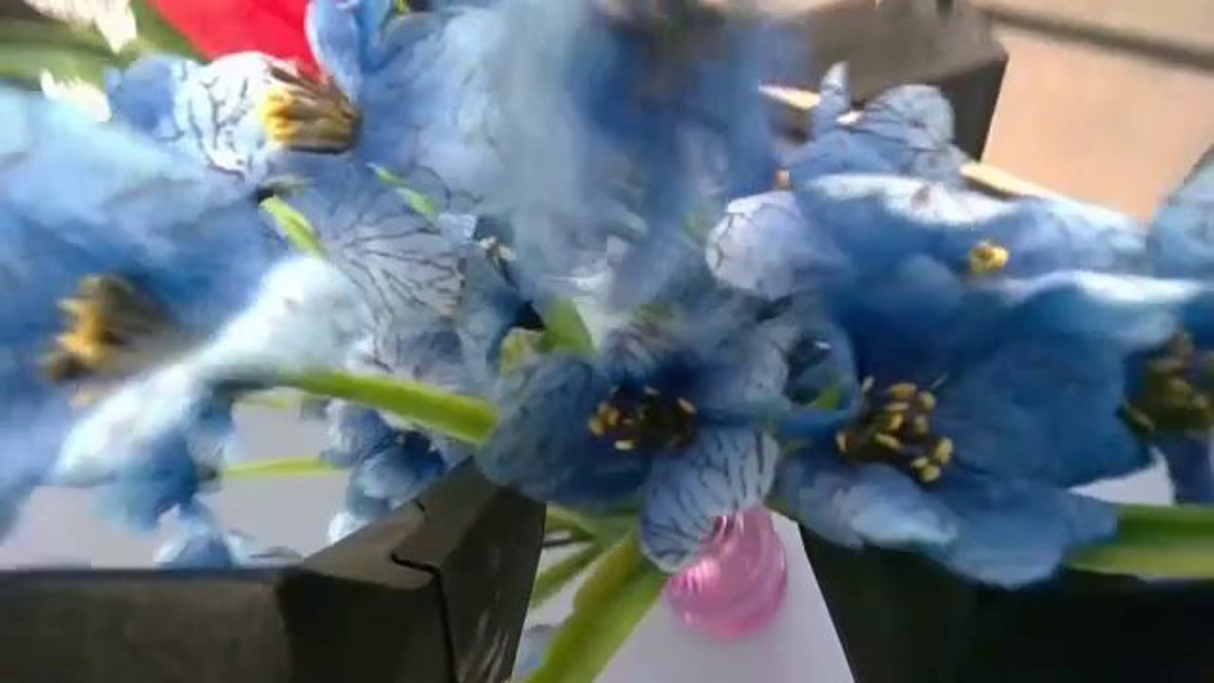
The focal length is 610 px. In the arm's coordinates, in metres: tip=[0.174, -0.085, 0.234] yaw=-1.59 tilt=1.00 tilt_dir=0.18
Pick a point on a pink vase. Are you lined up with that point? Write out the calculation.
Pink vase: at (727, 590)
Where the gripper would land if it went straight down: (782, 647)
Error right in the picture ≈ -0.021 m
Error up in the picture ≈ 0.024 m
Picture right, in the arm's axes = (cos(yaw), sin(yaw)) = (cos(-1.59), sin(-1.59)) = (-0.019, -1.000)
Picture up, in the arm's axes = (-sin(yaw), cos(yaw)) = (1.000, -0.019)
Move = error right × picture right + error up × picture up = -0.021 × (-0.019, -1.000) + 0.024 × (1.000, -0.019) = (0.024, 0.021) m
Target = tip + move = (0.174, -0.085) + (0.024, 0.021) = (0.198, -0.064) m
Length of the move = √(0.024² + 0.021²) = 0.032 m
Lined up (within 0.02 m)? 0.032 ≥ 0.02, so no
